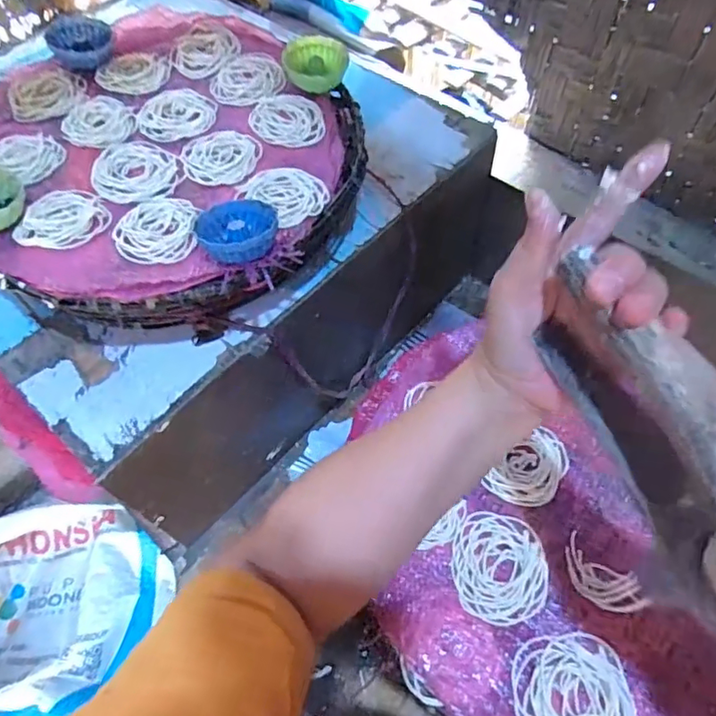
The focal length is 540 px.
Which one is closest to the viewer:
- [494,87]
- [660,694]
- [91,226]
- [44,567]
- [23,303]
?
[660,694]

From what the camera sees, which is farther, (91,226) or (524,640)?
(91,226)

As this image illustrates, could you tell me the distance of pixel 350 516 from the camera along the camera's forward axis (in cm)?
29.0

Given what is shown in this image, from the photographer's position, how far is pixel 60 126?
48.6 cm

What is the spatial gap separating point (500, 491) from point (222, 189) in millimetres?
328

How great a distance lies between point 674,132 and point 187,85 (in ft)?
1.822

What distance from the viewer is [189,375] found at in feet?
1.436

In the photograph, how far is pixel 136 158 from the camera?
46.1 cm

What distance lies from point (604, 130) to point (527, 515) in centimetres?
55.9

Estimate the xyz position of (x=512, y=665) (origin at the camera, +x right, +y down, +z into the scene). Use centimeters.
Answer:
(10.0, 19.8, 34.6)

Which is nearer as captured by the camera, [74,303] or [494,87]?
[74,303]

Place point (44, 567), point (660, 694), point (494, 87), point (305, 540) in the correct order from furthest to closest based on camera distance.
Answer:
1. point (44, 567)
2. point (494, 87)
3. point (660, 694)
4. point (305, 540)

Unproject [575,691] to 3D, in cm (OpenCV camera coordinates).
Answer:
(13.6, 20.8, 33.6)

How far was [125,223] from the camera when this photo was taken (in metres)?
0.416

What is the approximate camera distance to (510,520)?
395mm

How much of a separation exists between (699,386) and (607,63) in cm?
57.9

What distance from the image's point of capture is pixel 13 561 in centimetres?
125.4

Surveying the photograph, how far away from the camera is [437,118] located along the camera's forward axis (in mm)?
595

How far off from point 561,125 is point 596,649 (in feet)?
2.191

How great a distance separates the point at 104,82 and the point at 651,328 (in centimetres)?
52.7

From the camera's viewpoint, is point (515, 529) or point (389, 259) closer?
point (515, 529)

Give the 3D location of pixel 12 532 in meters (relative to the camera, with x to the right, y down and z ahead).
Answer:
(-0.812, 0.410, 1.263)

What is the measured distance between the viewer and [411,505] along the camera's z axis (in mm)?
296
